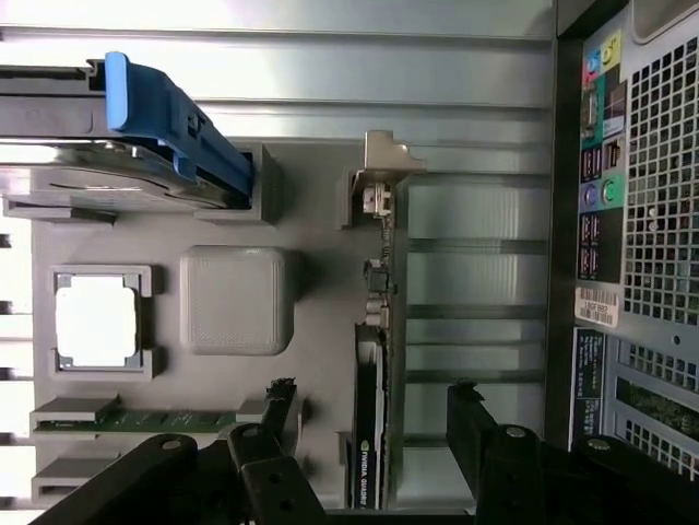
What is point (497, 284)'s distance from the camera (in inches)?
10.08

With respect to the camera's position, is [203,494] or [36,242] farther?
[36,242]

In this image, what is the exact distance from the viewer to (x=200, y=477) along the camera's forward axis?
3.71 inches

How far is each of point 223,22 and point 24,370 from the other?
0.241 meters

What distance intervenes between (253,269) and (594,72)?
0.714 ft

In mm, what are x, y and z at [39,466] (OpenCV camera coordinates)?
(-182, 117, 251)

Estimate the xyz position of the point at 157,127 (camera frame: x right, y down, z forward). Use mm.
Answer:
(-44, -33, 99)

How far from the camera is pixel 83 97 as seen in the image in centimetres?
9.8

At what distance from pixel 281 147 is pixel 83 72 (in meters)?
0.154

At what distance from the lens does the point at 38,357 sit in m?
0.248

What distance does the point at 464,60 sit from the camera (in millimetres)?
250

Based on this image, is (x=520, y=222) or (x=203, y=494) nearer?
(x=203, y=494)

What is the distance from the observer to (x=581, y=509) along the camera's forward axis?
0.087m

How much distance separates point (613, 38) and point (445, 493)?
0.877 feet

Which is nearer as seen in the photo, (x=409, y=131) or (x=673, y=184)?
(x=673, y=184)

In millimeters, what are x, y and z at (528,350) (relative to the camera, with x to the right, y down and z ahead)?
(108, 50, 258)

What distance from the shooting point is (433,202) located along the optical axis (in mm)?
254

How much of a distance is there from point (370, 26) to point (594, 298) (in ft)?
0.645

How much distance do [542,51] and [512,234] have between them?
4.25 inches

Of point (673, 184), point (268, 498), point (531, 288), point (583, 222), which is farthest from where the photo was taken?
point (531, 288)

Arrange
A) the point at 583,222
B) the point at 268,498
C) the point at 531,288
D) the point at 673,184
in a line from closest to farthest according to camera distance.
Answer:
the point at 268,498 < the point at 673,184 < the point at 583,222 < the point at 531,288

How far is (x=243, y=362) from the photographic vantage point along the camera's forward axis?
0.827 feet

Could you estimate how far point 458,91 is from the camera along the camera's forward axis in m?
0.251
